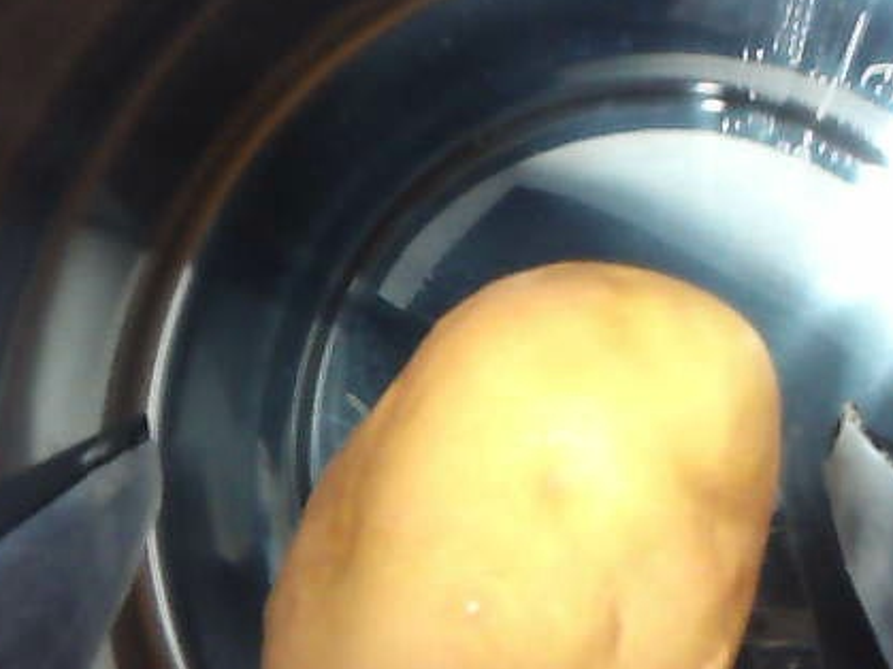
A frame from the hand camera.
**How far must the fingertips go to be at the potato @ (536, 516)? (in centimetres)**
2.6

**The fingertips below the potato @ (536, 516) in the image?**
no

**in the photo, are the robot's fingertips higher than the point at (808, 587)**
yes

